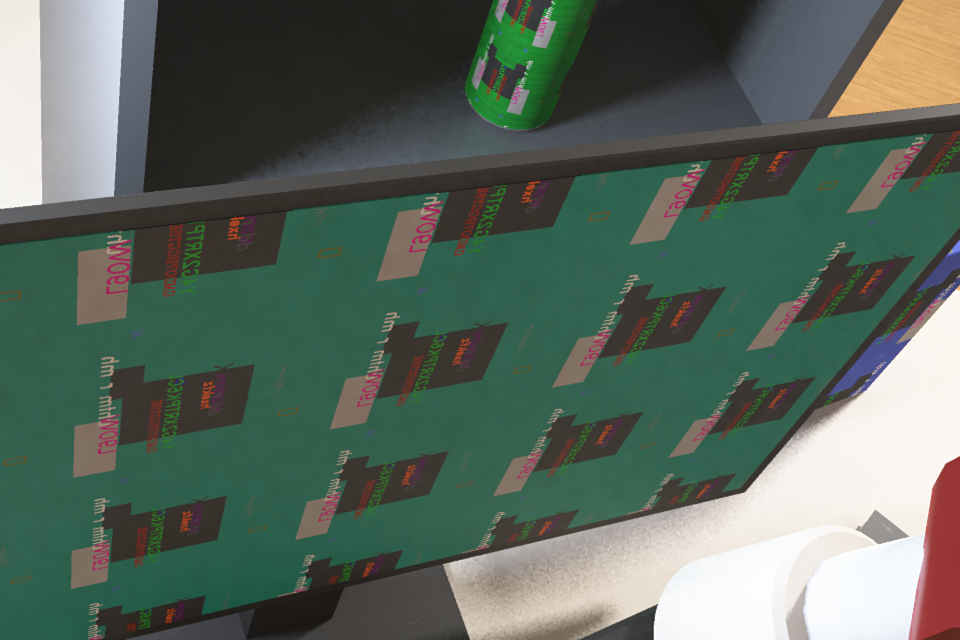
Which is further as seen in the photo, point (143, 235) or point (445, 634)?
point (445, 634)

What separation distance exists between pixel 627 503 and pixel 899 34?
2344 millimetres

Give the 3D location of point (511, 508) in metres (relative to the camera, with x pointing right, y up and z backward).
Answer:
(0.018, -0.107, -0.768)

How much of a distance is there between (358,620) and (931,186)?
44.1 cm

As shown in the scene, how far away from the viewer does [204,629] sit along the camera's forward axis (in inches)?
32.31

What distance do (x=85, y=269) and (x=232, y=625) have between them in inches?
16.72

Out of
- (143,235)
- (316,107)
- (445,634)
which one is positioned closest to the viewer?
(143,235)

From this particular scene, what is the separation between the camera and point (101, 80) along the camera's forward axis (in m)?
0.63

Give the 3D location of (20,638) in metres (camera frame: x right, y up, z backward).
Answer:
(-0.232, -0.161, -0.683)

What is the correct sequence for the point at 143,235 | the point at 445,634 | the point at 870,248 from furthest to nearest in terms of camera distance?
1. the point at 445,634
2. the point at 870,248
3. the point at 143,235

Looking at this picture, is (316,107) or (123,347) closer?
(123,347)

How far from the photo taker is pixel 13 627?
66.9cm

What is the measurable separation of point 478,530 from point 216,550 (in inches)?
6.54

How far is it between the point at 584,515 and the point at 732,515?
0.20 metres

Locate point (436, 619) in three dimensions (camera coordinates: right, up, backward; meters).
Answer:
(-0.028, -0.191, -0.862)

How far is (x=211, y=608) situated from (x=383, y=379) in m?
0.22

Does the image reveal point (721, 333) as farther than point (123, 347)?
Yes

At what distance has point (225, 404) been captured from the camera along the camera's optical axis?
56.0cm

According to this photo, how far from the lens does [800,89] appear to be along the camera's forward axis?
0.79 meters

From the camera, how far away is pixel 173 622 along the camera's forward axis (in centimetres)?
73.6

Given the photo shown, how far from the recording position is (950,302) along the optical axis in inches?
45.62

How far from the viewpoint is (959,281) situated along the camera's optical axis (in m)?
0.96

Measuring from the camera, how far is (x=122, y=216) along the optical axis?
43.9cm
